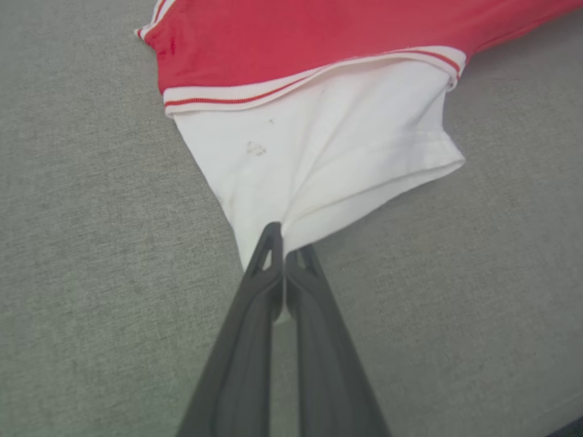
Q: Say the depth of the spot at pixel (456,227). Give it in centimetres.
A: Close to 15.6 centimetres.
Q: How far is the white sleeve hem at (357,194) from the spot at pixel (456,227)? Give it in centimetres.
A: My estimate is 6.4 centimetres.
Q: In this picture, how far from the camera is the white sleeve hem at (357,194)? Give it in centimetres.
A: 13.3 centimetres.
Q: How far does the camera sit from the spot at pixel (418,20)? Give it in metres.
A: It's 0.181 metres away.
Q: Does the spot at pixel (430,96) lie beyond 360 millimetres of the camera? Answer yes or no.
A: no
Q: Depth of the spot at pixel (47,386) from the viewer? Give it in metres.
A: Around 0.127 metres.
